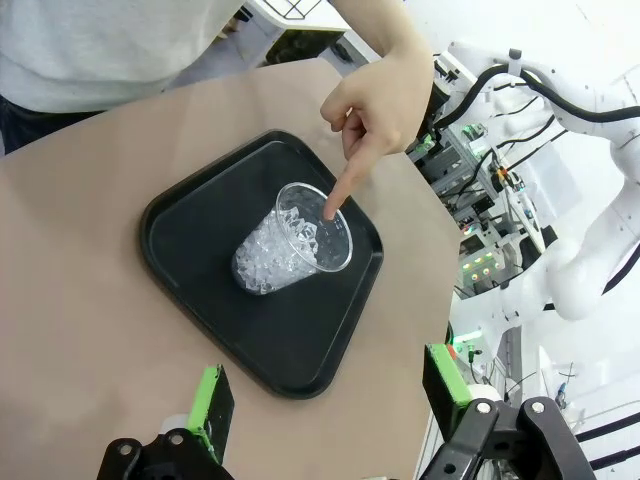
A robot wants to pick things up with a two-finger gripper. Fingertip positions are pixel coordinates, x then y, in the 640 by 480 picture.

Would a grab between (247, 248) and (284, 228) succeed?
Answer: Yes

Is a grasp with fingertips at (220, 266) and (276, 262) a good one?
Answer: No

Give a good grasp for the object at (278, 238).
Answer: [[249, 213], [303, 294]]

